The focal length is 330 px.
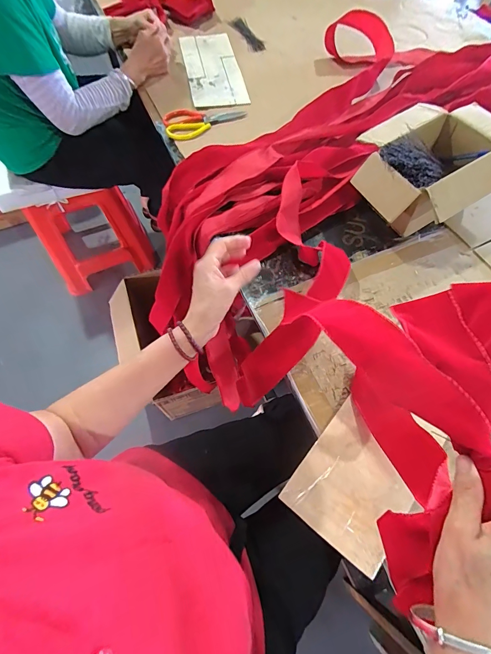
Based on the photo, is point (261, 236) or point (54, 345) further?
point (54, 345)

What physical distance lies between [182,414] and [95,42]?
3.821 feet

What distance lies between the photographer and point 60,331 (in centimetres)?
176.8

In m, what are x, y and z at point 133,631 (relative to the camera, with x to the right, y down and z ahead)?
(-0.071, 0.198, 0.221)

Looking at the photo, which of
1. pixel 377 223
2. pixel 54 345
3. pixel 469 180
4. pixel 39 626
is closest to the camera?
pixel 39 626

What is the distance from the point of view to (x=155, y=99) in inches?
37.33

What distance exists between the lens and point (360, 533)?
417 mm

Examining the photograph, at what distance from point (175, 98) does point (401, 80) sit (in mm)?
616

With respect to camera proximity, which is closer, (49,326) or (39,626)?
(39,626)

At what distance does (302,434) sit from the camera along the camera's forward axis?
0.565 m

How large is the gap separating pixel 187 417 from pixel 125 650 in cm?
100.1

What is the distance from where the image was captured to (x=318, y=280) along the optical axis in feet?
1.702

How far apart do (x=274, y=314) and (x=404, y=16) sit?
1422 mm

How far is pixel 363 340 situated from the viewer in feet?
1.024

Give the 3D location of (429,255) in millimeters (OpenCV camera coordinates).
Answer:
(356, -138, 612)

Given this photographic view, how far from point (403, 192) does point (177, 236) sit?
1.486 ft

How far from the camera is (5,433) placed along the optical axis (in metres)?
0.289

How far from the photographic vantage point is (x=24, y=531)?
221 millimetres

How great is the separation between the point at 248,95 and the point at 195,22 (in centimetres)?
44.4

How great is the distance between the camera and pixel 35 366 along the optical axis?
1.760m

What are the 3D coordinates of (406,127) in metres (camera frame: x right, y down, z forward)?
(0.303, -0.372, 0.596)

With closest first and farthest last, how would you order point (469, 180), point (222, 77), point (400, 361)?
point (400, 361) < point (469, 180) < point (222, 77)

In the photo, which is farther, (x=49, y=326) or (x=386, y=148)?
(x=49, y=326)
